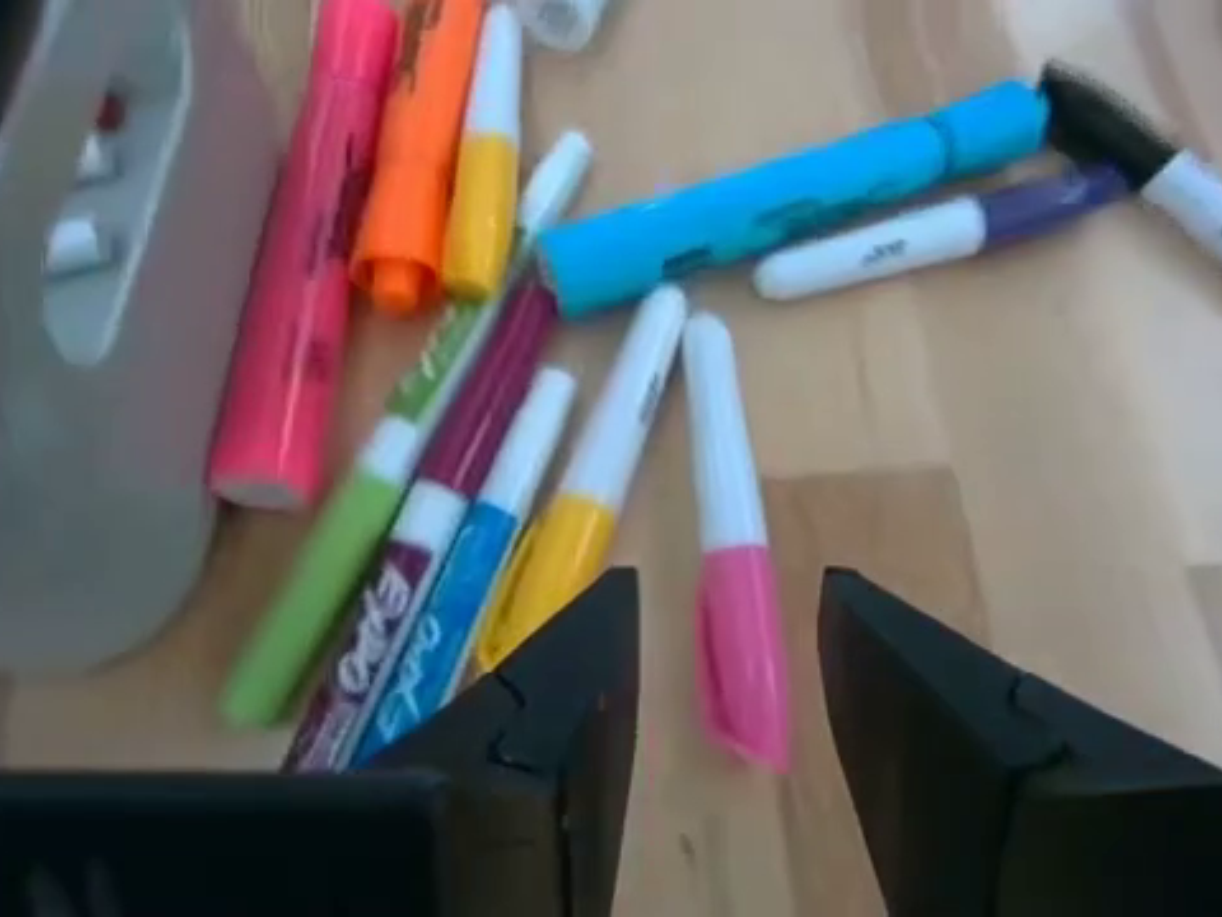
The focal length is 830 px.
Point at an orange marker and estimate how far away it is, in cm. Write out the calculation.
Location: (403, 230)
Edges: (378, 148), (456, 160)
Apparent size = √((456 - 378)² + (160 - 148)²) = 79 px
Real size ≈ 1.6 cm
Depth = focal length · real size / apparent size = 830 · 1.6 / 79 = 16.8 cm
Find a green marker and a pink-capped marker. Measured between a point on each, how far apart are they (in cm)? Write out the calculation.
Green marker: pixel (362, 505), depth ≈ 15.0 cm
Pink-capped marker: pixel (742, 627), depth ≈ 14.5 cm
Gap across the image ≈ 7.2 cm
Depth gap = 15.0 - 14.5 = 0.5 cm
Total distance = √(gap across the image² + depth gap²) = √(7.2² + 0.5²) = 7.2 cm
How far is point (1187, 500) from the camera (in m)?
0.172
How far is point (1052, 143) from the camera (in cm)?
20.3
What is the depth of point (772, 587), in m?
0.151
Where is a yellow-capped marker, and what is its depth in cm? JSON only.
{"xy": [487, 161], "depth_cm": 17.1}
